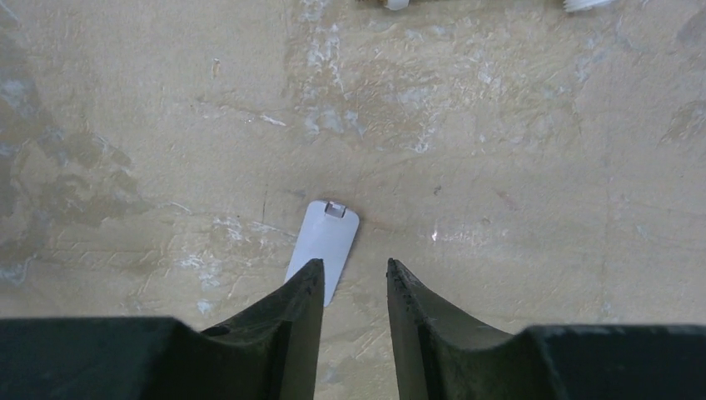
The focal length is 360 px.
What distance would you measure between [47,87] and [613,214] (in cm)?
29.2

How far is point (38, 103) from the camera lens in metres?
0.178

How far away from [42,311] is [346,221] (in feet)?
0.614

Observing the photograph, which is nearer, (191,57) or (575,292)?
(191,57)

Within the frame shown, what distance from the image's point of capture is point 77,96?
0.177 m

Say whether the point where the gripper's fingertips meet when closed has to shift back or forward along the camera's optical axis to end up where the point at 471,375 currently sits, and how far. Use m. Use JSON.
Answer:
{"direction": "back", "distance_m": 0.103}

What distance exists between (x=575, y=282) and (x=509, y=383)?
192mm

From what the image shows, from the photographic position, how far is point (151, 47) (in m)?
0.171

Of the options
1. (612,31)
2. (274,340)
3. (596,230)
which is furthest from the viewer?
(596,230)

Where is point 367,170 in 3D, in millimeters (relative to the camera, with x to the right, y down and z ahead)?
(4, -17, 183)

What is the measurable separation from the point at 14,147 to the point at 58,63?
2.03 inches

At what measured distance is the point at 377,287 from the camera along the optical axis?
19.9 cm

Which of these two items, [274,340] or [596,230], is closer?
[274,340]

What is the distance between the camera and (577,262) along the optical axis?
0.631 feet

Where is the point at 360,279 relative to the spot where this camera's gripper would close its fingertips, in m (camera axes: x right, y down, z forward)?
(0.002, 0.015, 0.050)

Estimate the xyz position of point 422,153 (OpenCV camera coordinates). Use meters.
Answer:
(0.031, -0.025, 0.180)

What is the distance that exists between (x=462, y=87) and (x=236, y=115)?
4.34 inches

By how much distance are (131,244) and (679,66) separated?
11.39 inches

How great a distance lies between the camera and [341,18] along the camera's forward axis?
0.543 feet

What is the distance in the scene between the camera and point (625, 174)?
0.591ft

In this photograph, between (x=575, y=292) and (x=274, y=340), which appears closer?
(x=274, y=340)

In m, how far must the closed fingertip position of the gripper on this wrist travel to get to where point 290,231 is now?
0.057

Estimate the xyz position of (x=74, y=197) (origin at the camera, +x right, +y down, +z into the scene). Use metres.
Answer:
(-0.152, -0.004, 0.190)

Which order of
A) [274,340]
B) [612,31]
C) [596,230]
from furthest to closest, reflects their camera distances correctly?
[596,230]
[612,31]
[274,340]

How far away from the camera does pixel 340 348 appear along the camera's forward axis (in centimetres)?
20.9

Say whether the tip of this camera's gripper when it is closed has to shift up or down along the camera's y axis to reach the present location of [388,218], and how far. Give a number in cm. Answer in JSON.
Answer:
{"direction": "up", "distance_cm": 1.9}

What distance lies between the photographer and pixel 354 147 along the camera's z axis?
18.0 cm
